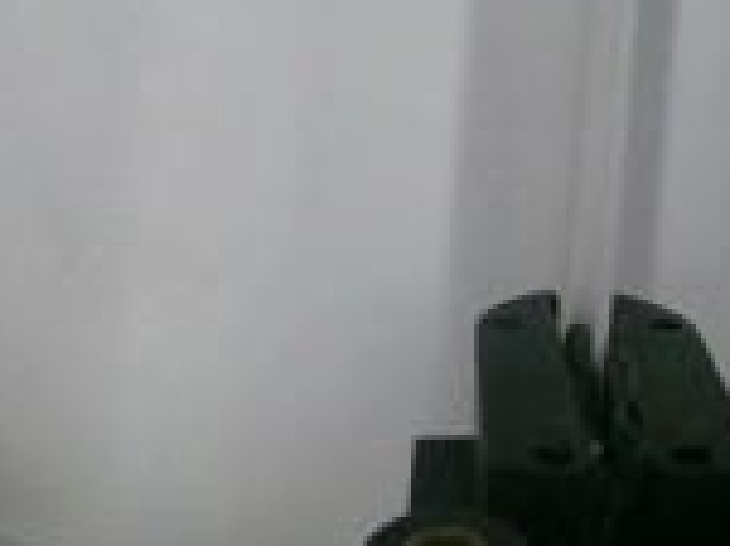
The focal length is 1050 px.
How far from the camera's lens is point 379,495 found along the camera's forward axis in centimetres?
18.1

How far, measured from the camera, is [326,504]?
0.18m

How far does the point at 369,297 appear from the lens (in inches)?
7.21

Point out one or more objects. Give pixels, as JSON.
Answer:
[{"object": "thin white divider wall", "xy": [616, 12]}]

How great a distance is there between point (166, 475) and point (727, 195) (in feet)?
0.36

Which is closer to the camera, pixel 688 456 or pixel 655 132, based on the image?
pixel 688 456

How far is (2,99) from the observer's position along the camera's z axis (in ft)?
0.62

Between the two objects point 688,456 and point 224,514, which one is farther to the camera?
point 224,514

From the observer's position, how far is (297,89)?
0.610ft

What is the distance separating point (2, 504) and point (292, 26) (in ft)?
0.32

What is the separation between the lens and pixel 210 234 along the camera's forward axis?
0.19 m

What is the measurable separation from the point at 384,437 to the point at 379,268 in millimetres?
29

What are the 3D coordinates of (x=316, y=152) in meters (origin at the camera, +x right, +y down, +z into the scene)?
(-0.008, -0.021, 0.185)

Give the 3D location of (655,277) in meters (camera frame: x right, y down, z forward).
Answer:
(0.051, 0.001, 0.179)

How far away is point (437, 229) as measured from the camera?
18.2cm

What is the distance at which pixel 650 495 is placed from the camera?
7.8 cm

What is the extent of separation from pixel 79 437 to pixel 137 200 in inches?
1.66
